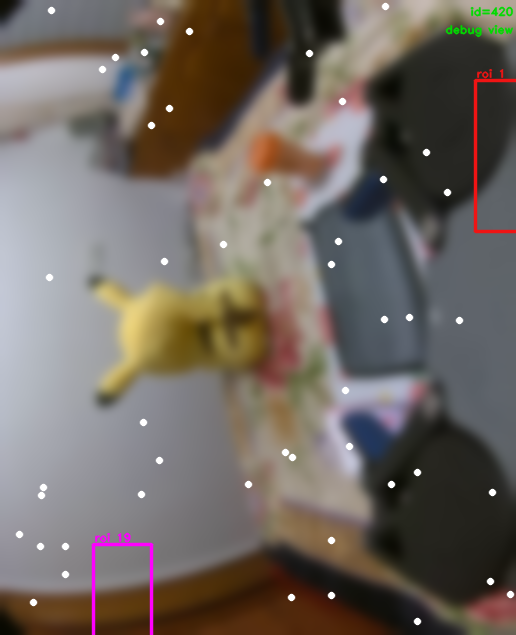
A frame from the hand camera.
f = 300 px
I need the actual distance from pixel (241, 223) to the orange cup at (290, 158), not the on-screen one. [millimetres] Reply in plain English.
376 millimetres
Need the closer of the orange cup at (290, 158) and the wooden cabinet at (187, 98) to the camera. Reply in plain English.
Going with the orange cup.
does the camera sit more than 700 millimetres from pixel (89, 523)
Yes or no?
Yes
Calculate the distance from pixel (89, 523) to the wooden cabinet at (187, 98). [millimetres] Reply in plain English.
Looks like 2244 millimetres.
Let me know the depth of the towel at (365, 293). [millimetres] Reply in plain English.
429 millimetres or so.
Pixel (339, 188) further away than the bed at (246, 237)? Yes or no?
No
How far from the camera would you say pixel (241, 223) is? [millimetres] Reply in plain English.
Roughly 804 millimetres from the viewpoint.
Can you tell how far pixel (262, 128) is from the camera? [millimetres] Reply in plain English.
Maybe 701 millimetres.
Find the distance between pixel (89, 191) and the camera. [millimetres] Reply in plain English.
1462 millimetres, roughly.
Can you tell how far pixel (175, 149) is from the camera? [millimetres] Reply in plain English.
Pixel (175, 149) sits about 1511 millimetres away.
